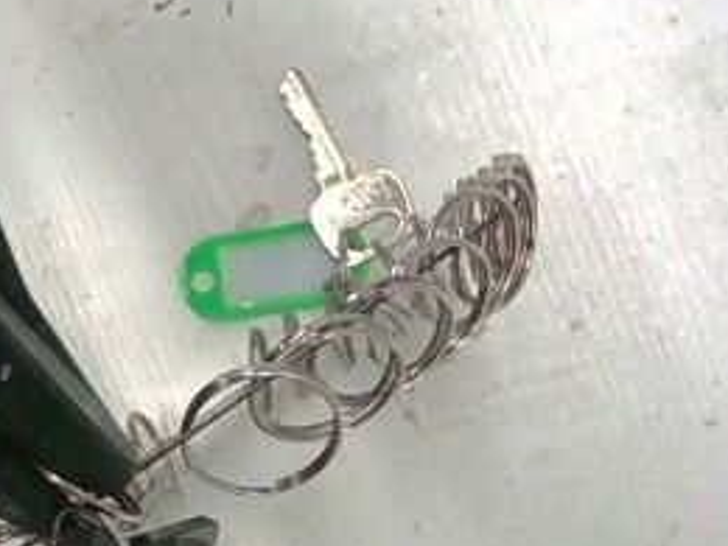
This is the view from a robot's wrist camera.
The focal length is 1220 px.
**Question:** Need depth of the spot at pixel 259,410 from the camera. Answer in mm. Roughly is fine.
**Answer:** about 312 millimeters

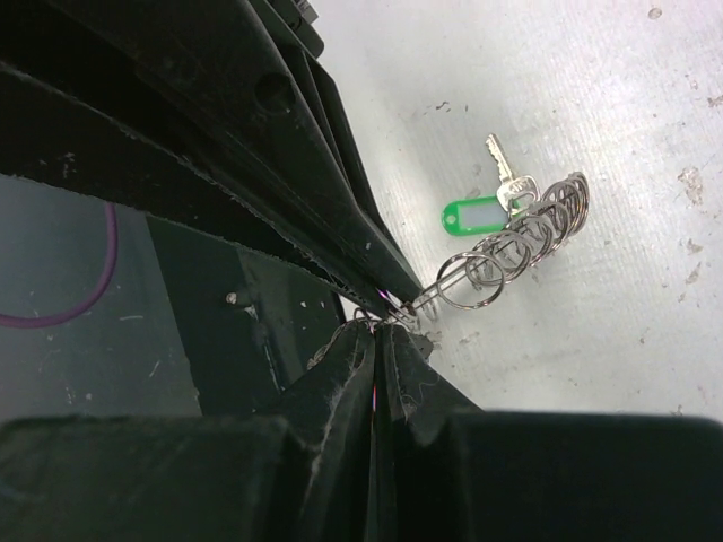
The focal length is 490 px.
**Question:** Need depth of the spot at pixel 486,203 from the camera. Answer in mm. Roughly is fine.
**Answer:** about 306 millimeters

